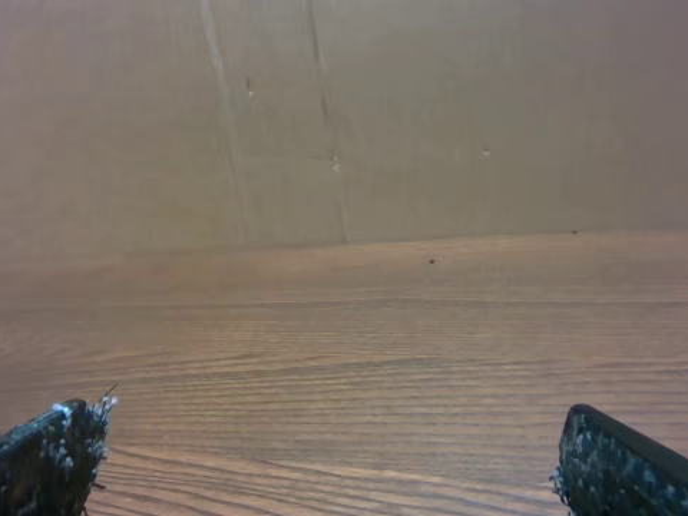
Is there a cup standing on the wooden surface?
No, there isn't.
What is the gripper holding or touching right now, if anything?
The gripper isn't holding anything; its fingers are apart with nothing between them.
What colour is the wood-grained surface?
The wood-grained surface is brown.
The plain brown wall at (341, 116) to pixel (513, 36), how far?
About 21.6 cm
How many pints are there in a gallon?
Eight pints
